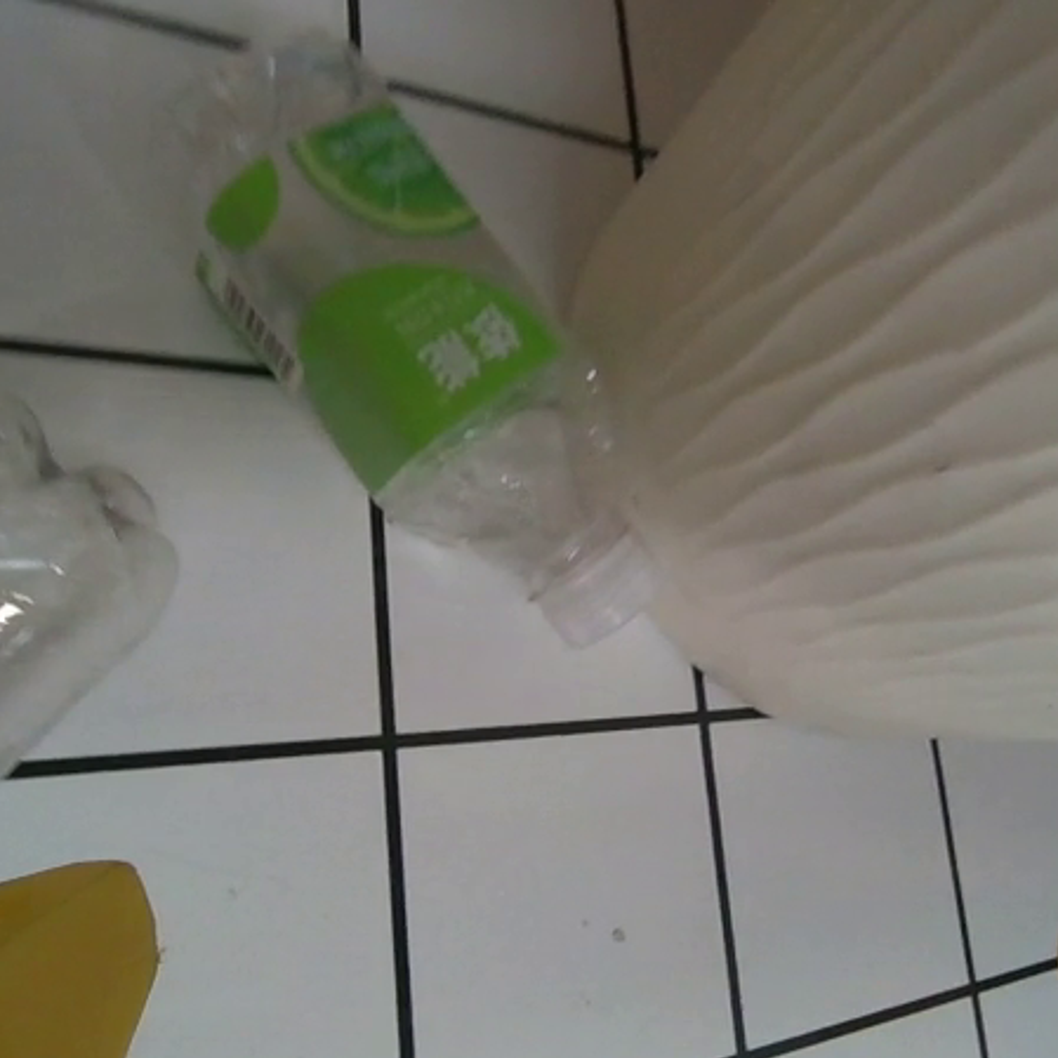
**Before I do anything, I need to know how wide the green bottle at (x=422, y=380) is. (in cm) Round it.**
6

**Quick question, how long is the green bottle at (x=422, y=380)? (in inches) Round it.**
7

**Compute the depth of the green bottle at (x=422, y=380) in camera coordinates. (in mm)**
210

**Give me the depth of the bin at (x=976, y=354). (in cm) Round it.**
16

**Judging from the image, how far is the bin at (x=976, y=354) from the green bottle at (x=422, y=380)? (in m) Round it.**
0.12

